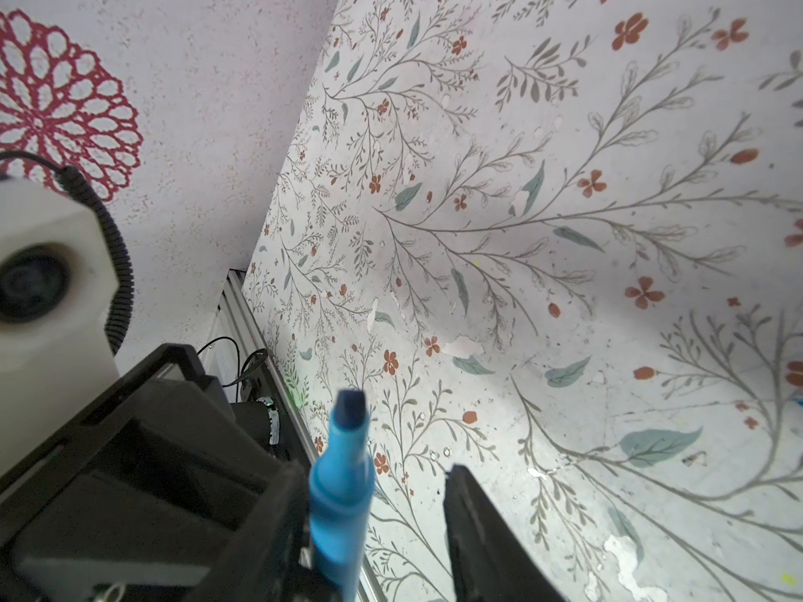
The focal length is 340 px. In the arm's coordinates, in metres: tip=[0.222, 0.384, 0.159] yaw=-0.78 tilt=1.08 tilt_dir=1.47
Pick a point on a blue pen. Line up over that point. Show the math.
Blue pen: pixel (343, 470)
Where the gripper would land: (567, 442)
Error right in the image ≈ 0.017 m (measured parallel to the ground, though from here the point appears left of the landing spot)
Error up in the image ≈ 0.008 m (measured parallel to the ground, though from here the point appears below the landing spot)
Image right, in the arm's axes = (cos(yaw), sin(yaw)) = (cos(-0.78), sin(-0.78)) = (0.711, -0.703)
Image up, in the arm's axes = (-sin(yaw), cos(yaw)) = (0.703, 0.711)
Move = error right · image right + error up · image up = 0.017 · (0.711, -0.703) + 0.008 · (0.703, 0.711) = (0.018, -0.006) m
New position = tip + move = (0.222, 0.384) + (0.018, -0.006) = (0.240, 0.378) m
Distance to move = √(0.018² + (-0.006)²) = 0.019 m
Already lined up (within 0.02 m)? 0.019 < 0.02, so yes
